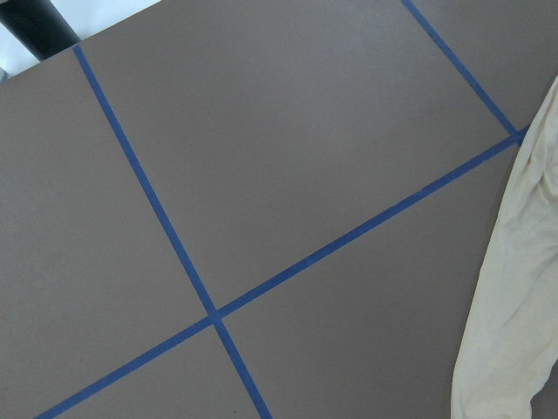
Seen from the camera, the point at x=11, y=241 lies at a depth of 18.3 inches.
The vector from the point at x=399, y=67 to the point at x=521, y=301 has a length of 11.8 inches.
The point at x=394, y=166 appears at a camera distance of 18.4 inches.
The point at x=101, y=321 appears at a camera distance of 17.2 inches.
